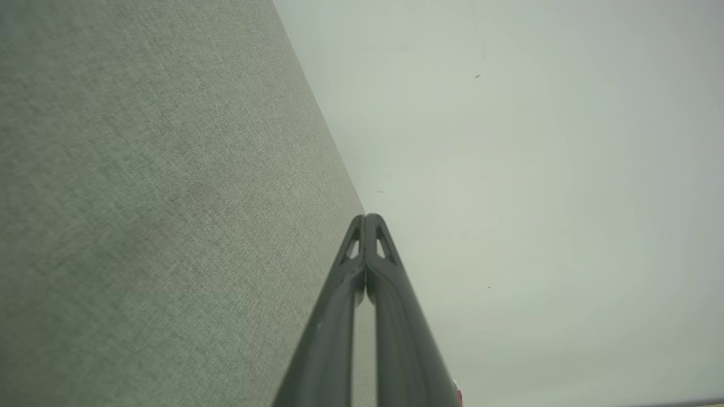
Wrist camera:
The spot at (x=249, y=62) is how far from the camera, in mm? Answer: Somewhere near 272 mm.
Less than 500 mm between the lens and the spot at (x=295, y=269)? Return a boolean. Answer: true
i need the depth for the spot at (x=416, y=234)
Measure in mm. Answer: 675 mm or so.
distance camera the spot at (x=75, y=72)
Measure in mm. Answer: About 118 mm from the camera.
